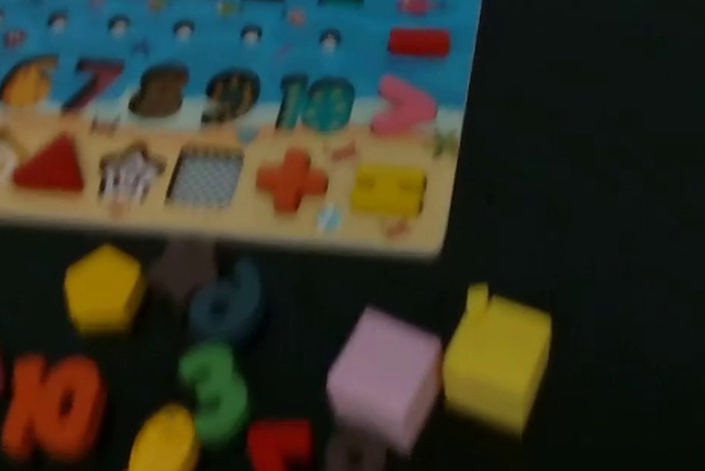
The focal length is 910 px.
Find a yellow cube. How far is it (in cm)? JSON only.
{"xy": [496, 353], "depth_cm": 38.6}
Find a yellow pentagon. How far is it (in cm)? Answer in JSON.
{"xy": [103, 283], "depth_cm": 43.6}
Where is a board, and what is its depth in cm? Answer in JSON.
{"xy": [158, 96], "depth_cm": 51.8}
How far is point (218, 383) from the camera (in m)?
0.412
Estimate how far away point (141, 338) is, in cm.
43.5
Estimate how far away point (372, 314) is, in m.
0.438
